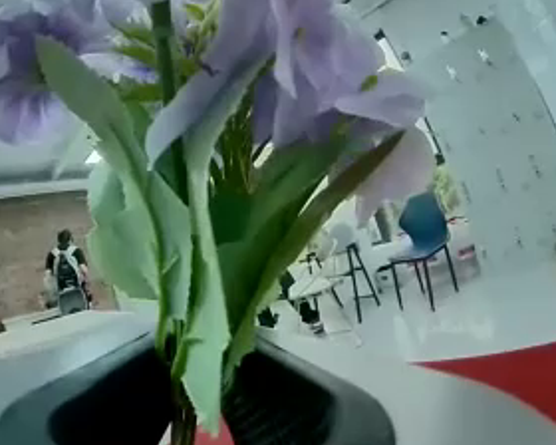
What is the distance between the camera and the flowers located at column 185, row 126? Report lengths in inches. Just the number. 2.5
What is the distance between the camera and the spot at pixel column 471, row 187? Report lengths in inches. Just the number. 89.7
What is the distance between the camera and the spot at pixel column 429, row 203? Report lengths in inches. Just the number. 91.7
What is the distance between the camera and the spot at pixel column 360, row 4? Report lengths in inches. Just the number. 107.2
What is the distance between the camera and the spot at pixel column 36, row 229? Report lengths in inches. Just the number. 138.2
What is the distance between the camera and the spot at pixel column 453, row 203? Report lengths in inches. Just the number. 117.0
